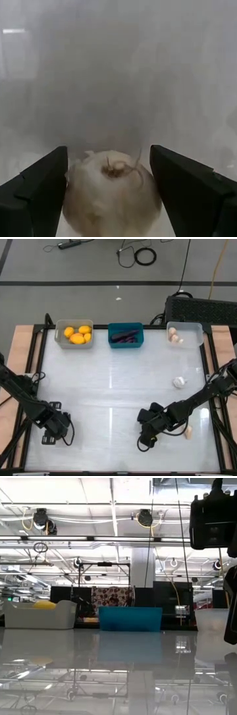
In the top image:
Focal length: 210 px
distance from fingertips to the pale garlic bulb at pixel <112, 191>: 1.0 in
